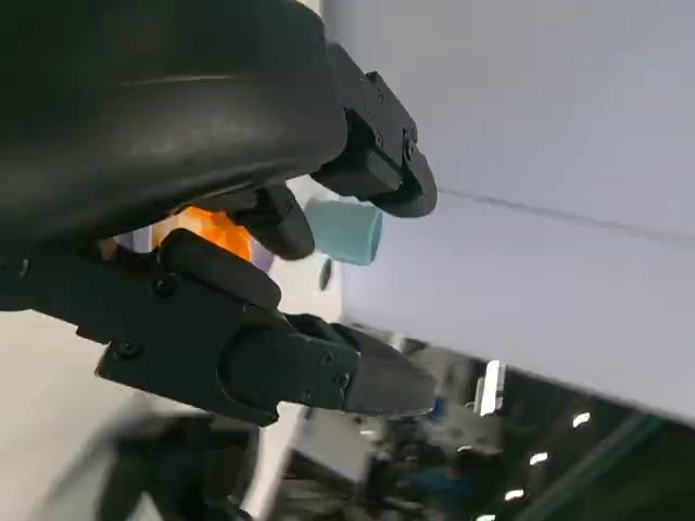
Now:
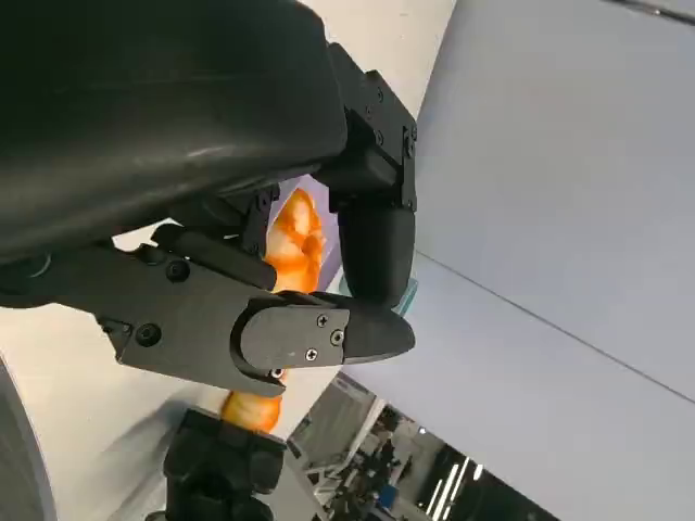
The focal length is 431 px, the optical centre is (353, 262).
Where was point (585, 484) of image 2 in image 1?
[608, 355]
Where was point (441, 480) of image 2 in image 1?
[480, 377]
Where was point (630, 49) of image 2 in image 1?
out of view
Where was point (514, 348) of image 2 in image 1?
[501, 245]
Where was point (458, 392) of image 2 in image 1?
[460, 304]
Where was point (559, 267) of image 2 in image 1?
[523, 145]
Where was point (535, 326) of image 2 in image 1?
[516, 215]
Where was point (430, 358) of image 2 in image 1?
[422, 279]
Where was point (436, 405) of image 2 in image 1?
[442, 323]
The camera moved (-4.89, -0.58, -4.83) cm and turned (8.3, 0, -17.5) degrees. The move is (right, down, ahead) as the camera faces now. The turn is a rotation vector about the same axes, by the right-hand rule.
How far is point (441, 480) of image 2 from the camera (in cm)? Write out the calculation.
In image 1: (480, 377)
Lens distortion: small
Without the rotation = (480, 377) rotated by (-8.3, 0, 17.5) degrees = (435, 482)
Shift in x = 435 - 441 = -6 px, too small to triangulate
Depth by eye ~ 311.6 cm
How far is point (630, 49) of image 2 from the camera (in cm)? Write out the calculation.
In image 1: out of view, so can't triangulate
Depth by eye ~ 42.7 cm
